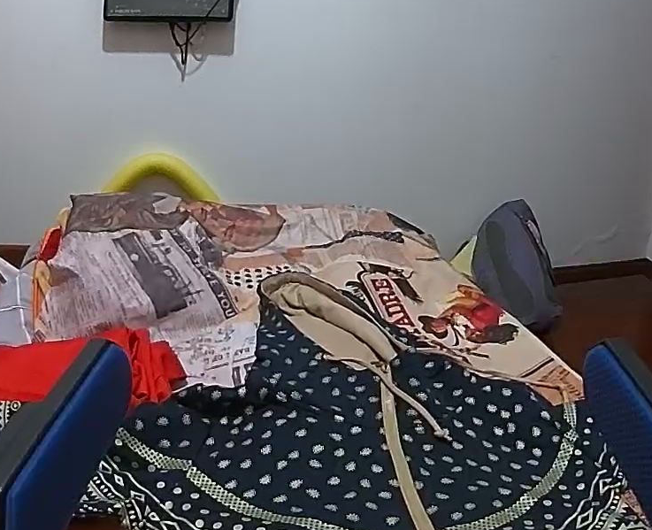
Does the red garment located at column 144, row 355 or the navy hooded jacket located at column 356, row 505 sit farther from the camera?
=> The red garment
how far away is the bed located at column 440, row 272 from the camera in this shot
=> 95.3 centimeters
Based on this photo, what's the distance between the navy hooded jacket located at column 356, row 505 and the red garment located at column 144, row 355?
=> 32.3 centimeters
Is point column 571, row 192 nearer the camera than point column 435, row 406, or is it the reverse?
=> Point column 435, row 406
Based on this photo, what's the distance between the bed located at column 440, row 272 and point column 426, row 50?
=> 99.0 centimeters
